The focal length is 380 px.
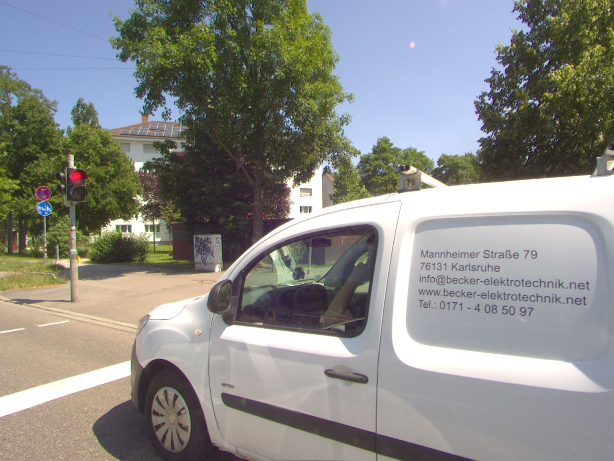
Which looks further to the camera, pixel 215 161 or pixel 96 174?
pixel 96 174

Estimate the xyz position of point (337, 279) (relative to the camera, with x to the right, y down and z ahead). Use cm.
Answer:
(29, 45, 358)

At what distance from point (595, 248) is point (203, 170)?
15613mm

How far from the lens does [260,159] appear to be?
16.0 metres

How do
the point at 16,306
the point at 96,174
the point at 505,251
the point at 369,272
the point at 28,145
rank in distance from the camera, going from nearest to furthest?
1. the point at 505,251
2. the point at 369,272
3. the point at 16,306
4. the point at 96,174
5. the point at 28,145

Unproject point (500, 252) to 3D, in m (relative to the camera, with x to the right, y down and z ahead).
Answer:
(0.78, 0.08, 1.52)

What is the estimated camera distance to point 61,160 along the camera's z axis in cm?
3085

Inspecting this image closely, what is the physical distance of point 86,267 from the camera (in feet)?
55.4

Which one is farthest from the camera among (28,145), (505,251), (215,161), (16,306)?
(28,145)

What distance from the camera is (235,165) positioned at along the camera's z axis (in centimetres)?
1704

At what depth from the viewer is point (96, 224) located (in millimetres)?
30444

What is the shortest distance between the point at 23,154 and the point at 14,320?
3303 cm

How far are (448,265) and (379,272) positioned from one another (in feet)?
1.68

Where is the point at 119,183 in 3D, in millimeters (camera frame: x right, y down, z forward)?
(-14869, -3566, 30168)

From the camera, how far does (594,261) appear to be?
1390 millimetres

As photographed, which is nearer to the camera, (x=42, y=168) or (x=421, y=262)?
(x=421, y=262)

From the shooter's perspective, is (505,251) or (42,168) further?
(42,168)

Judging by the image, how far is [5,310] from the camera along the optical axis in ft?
26.2

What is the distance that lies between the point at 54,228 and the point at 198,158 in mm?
15988

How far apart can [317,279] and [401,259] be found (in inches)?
81.2

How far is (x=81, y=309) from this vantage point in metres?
8.09

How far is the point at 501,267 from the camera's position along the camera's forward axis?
1.47 meters

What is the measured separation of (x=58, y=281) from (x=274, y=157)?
8.90 m
